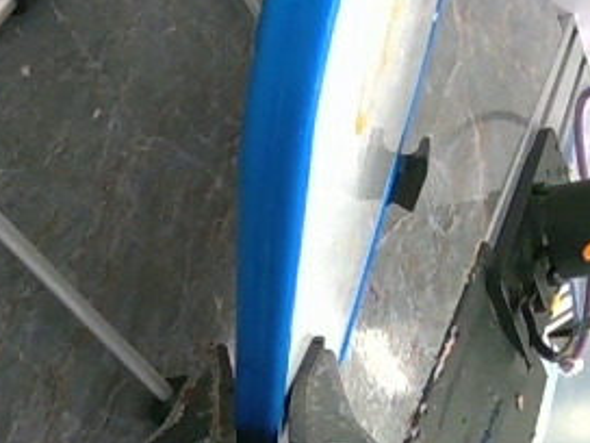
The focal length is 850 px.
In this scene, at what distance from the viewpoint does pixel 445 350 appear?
0.43m

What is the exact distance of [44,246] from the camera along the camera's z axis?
221 mm

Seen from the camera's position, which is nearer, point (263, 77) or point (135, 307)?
point (263, 77)

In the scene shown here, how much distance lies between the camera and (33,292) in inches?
8.47

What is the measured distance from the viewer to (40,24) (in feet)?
0.77

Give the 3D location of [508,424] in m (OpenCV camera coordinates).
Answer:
(0.121, 0.115, 0.479)

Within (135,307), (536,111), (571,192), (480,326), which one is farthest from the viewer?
(536,111)

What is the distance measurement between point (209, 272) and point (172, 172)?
0.04 m

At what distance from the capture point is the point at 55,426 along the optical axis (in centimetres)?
21.4

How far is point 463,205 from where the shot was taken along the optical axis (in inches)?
19.03

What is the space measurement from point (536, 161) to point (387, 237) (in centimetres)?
24.2

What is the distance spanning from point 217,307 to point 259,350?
17.4 cm

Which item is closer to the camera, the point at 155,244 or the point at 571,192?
the point at 155,244

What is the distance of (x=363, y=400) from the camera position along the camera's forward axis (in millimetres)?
351

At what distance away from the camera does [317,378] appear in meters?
0.12

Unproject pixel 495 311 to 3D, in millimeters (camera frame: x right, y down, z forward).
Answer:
(116, 52, 493)

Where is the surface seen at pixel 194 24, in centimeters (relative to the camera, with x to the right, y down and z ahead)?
(-3.5, -6.7, 29.3)

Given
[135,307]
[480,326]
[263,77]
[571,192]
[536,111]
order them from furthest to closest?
[536,111]
[571,192]
[480,326]
[135,307]
[263,77]

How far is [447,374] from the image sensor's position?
425mm

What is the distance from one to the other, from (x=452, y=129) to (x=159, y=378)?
291 millimetres

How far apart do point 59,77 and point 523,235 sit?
36.3cm

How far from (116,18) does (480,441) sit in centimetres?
29.8
